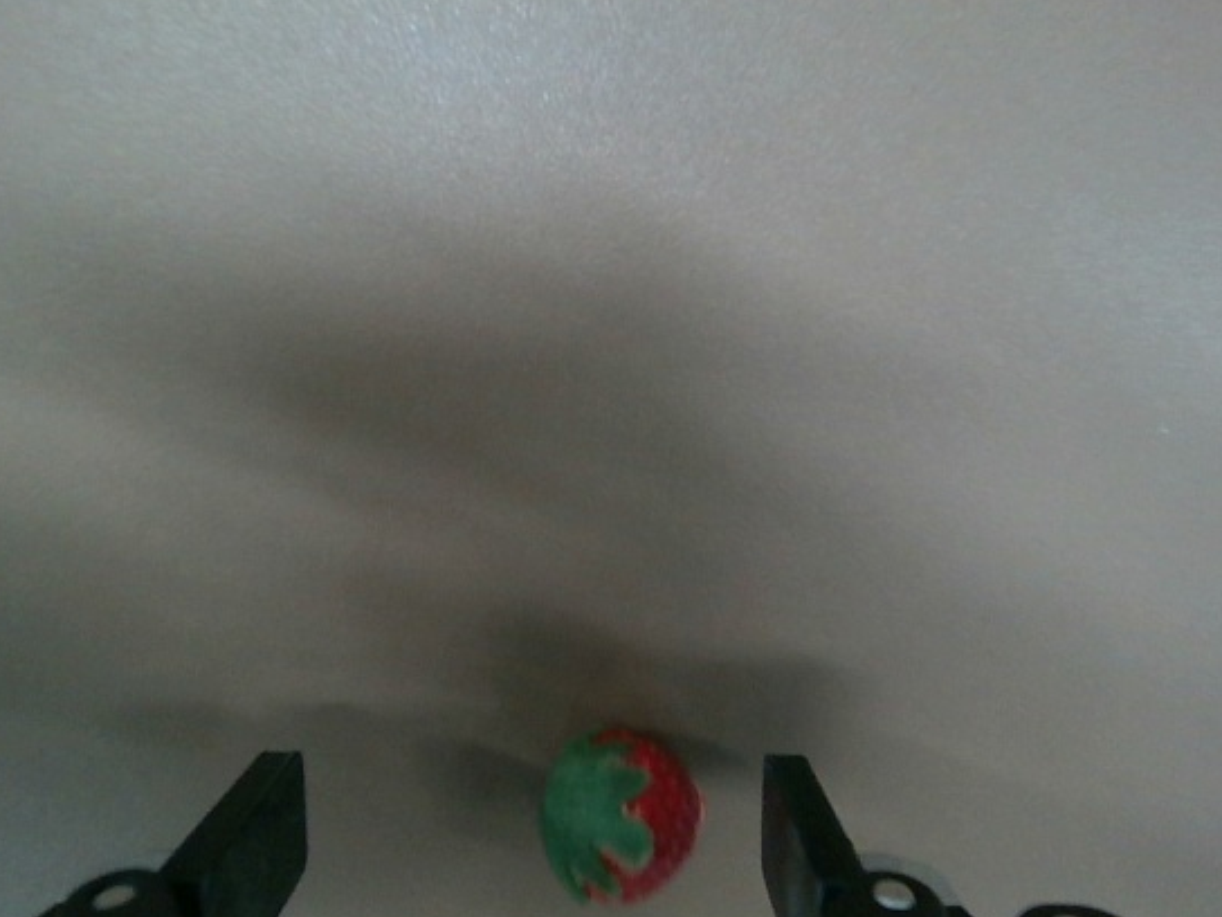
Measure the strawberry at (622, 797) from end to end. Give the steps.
Physical size ≈ 2.9 cm
Endpoints: (622, 729), (622, 900)
Apparent size = 900 - 729 = 171 px
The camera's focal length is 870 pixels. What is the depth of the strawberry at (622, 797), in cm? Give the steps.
Distance = focal length · physical size / apparent size = 870 · 2.9 / 171 = 14.8 cm
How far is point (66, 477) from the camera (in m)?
0.141
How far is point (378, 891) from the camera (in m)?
0.175
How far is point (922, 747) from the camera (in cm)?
18.1
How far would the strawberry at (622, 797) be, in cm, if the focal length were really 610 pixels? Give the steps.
Distance = focal length · physical size / apparent size = 610 · 2.9 / 171 = 10.3 cm
